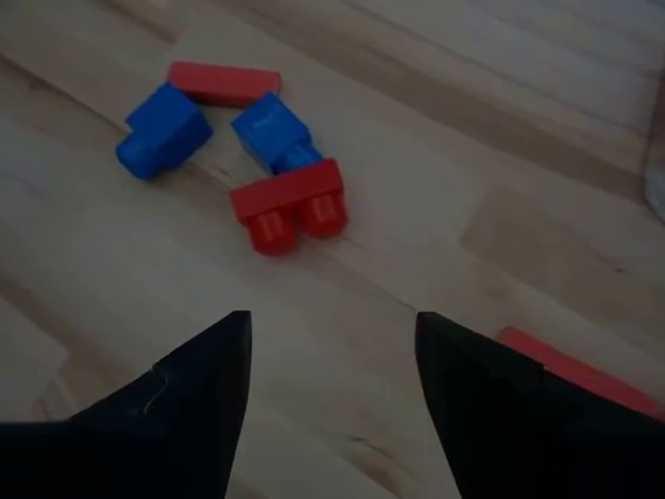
Input: Toward which side edge of the image should the blue brick near (x=172, y=130) be moved to line up with the gripper?
Output: right
Input: The blue brick near (x=172, y=130) needs to end up where the red block near (x=218, y=85) is; how far left/right, up/down and forward/back should it go by the camera's axes?
Output: right: 24 mm; up: 37 mm; forward: 23 mm
